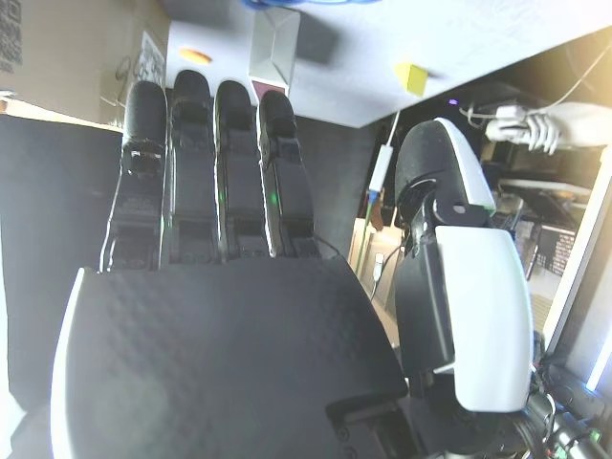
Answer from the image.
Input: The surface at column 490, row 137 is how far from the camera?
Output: 92.6 centimeters, roughly.
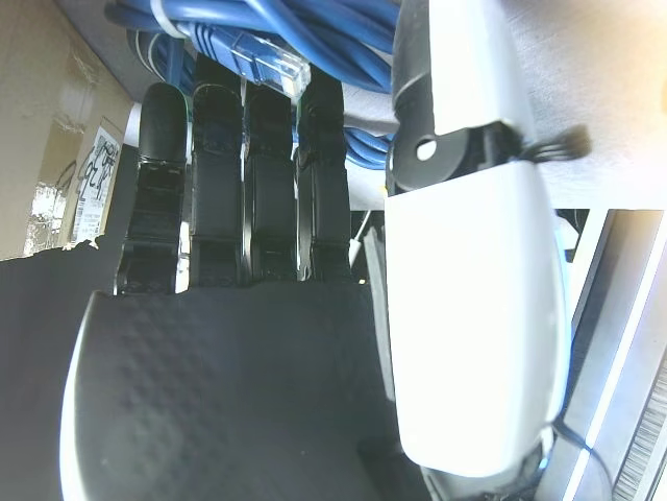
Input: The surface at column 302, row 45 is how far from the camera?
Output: 8.8 centimeters, roughly.
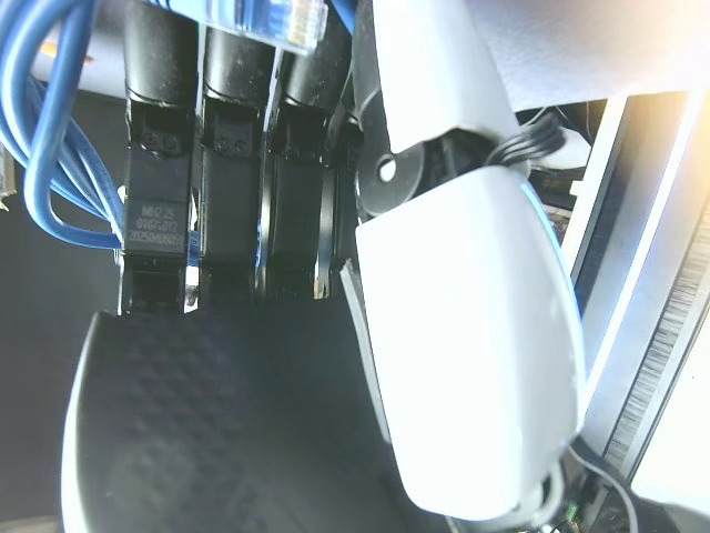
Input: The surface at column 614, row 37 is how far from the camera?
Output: 13.5 centimeters, roughly.
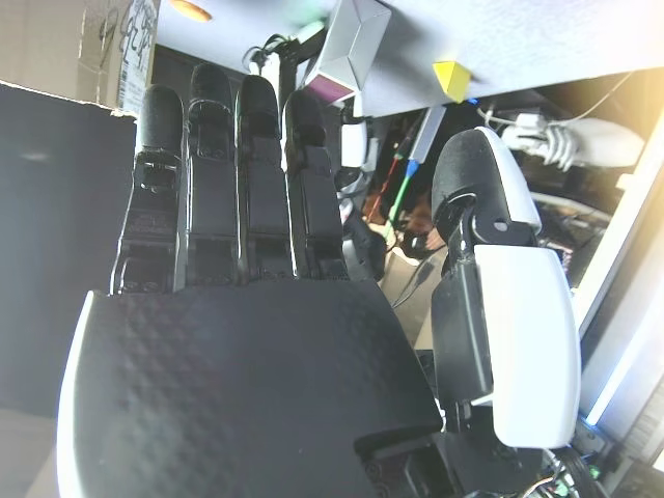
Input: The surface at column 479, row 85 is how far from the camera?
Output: 33.8 centimeters, roughly.
